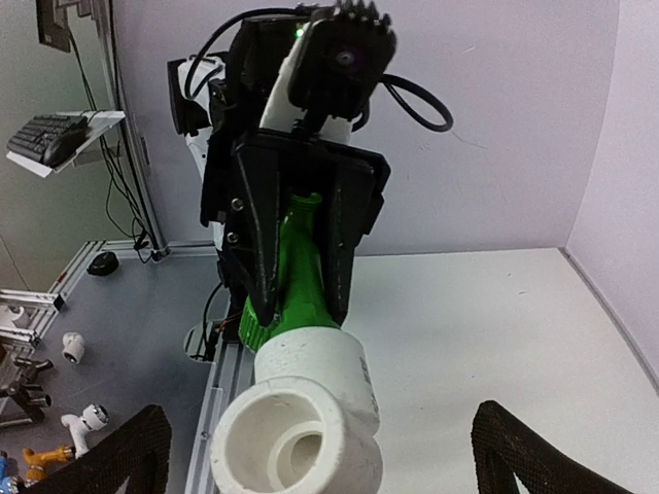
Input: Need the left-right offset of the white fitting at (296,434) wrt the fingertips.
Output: 0.009 m left
